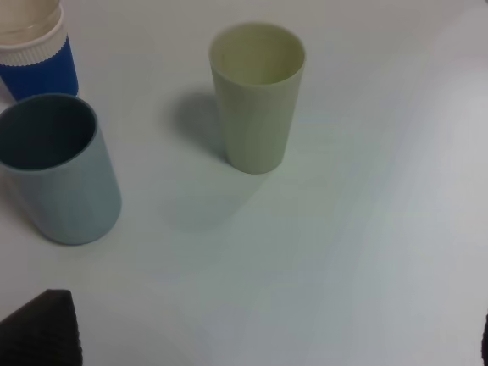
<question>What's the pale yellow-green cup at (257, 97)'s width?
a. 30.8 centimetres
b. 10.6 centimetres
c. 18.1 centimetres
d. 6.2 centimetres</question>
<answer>d. 6.2 centimetres</answer>
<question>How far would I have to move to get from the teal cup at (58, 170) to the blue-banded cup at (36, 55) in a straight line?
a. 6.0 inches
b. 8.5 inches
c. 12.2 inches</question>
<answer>a. 6.0 inches</answer>
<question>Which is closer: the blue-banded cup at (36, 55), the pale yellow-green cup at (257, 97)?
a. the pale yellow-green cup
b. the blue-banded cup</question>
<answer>a. the pale yellow-green cup</answer>
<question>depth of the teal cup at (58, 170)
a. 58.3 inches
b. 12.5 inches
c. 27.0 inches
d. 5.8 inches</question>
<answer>b. 12.5 inches</answer>
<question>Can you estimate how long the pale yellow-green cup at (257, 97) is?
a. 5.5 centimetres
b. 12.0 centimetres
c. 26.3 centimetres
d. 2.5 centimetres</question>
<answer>b. 12.0 centimetres</answer>
